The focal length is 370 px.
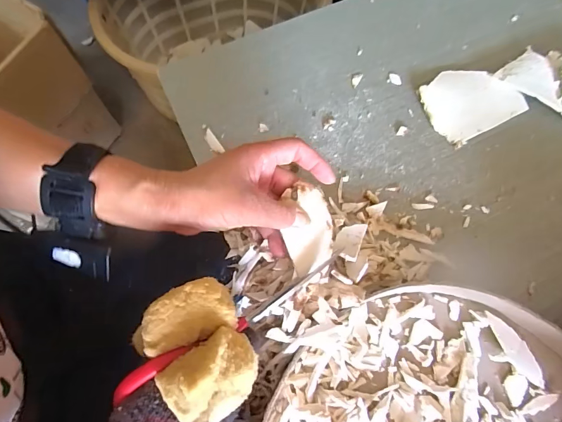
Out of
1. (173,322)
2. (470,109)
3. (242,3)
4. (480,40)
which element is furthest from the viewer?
(242,3)

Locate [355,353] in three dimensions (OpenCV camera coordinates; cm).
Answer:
(6.6, 12.5, 32.5)

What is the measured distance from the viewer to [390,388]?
12.63 inches

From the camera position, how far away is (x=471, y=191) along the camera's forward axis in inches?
15.78

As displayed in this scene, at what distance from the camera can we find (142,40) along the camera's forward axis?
1127 mm

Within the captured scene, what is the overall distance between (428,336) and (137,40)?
3.810 ft

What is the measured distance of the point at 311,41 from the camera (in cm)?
47.6

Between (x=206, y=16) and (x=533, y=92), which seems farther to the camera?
(x=206, y=16)

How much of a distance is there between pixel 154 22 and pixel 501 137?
1.018 meters

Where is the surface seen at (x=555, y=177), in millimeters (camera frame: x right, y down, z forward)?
(307, -37, 412)

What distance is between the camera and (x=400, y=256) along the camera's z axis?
375 millimetres

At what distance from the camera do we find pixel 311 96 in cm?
45.1

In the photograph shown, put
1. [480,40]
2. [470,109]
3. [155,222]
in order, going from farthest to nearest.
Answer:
[480,40]
[470,109]
[155,222]

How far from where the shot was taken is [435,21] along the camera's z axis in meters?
0.487

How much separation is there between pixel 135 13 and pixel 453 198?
1.035m

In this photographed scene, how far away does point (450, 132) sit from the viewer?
42.3cm

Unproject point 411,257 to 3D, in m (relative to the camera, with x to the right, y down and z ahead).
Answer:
(0.132, 0.047, 0.373)

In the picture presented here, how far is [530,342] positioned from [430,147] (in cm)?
21.7

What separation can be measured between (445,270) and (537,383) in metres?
0.119

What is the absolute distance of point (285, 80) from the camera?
1.499ft

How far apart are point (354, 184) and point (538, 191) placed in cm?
20.2

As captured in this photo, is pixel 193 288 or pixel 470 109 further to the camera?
pixel 470 109
